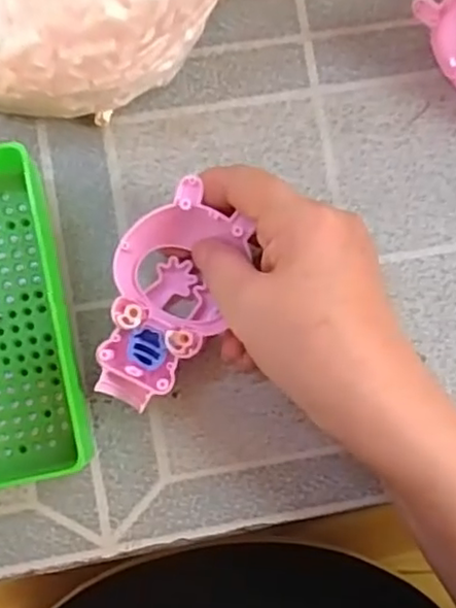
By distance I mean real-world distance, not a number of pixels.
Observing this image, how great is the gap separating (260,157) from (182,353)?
4.41 inches

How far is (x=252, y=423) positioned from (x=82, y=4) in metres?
0.194

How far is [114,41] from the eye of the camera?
0.963 feet

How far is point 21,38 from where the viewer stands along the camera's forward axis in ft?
0.907

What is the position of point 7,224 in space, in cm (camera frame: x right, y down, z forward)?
(-10.4, -3.7, 32.3)

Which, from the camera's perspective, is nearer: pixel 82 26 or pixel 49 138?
pixel 82 26

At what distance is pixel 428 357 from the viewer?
1.067ft

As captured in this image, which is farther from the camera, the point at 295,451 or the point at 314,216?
the point at 295,451

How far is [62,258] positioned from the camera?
33.2 cm

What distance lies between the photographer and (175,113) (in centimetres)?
34.2

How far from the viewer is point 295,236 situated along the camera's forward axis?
26.3cm

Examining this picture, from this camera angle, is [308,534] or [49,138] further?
[308,534]

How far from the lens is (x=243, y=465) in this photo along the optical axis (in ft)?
1.045

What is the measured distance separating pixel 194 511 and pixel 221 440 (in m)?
0.037

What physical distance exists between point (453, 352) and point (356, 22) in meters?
0.177

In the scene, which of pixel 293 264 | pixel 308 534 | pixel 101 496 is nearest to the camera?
pixel 293 264

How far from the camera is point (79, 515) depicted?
315 millimetres

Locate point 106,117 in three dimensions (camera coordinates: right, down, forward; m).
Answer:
(-0.059, -0.091, 0.335)

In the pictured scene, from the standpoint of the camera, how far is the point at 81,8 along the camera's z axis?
10.67 inches

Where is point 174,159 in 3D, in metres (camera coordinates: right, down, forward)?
(-0.026, -0.072, 0.339)

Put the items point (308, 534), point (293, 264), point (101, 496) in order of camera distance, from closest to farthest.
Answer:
point (293, 264), point (101, 496), point (308, 534)

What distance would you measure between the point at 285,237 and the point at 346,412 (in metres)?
0.074

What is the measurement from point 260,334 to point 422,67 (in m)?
0.180
